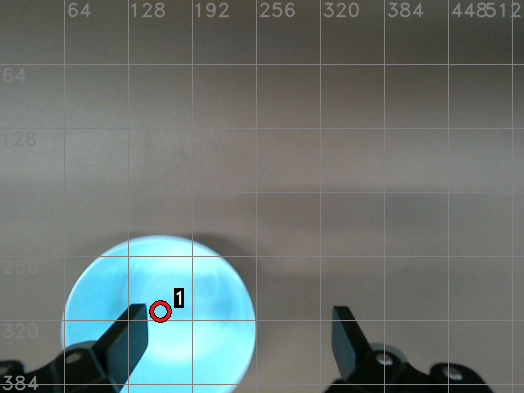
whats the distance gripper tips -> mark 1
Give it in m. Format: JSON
{"estimate_m": 0.096}
